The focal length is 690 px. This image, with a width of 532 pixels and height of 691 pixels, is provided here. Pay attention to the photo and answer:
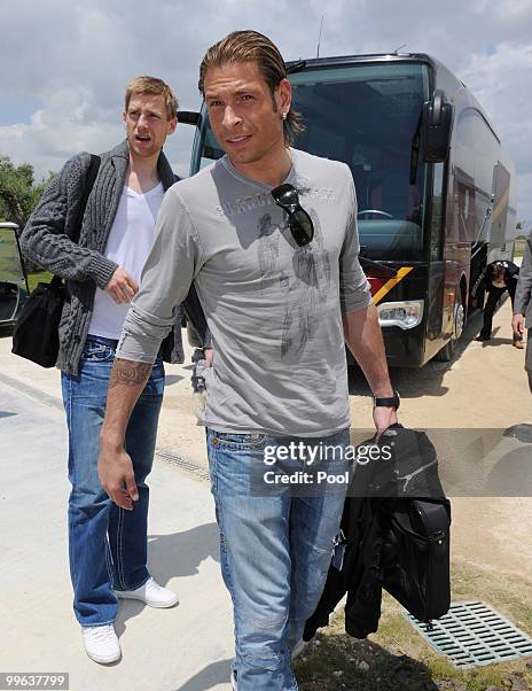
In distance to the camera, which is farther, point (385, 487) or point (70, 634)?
point (70, 634)

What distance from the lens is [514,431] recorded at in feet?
19.9

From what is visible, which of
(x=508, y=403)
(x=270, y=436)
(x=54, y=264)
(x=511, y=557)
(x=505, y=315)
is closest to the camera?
(x=270, y=436)

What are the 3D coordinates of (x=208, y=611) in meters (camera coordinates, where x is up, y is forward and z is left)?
(-1.14, 2.96, 0.25)

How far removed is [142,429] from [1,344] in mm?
7970

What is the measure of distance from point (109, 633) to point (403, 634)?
1.19 meters

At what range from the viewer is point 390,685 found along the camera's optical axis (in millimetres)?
2497

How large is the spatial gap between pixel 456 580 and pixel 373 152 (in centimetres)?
474

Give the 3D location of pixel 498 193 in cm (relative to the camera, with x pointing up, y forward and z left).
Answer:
(284, 1283, -434)

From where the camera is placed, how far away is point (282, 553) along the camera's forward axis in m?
1.88

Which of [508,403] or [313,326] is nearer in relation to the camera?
[313,326]

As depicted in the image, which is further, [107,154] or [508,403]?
[508,403]

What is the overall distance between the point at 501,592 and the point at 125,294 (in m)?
2.25

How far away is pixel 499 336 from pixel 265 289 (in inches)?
399

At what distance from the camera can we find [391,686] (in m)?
2.49

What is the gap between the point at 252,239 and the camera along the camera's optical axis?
177 cm

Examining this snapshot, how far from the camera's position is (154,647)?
2.70 meters

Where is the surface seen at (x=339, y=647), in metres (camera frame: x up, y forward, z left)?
(-1.19, 2.71, -0.29)

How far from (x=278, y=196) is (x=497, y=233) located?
1197cm

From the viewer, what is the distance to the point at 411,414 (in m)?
6.64

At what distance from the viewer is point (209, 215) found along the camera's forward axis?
1771 mm

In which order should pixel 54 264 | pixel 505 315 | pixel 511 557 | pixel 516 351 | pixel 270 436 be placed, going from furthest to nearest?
pixel 505 315 > pixel 516 351 > pixel 511 557 > pixel 54 264 > pixel 270 436

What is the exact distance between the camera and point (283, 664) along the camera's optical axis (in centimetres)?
185
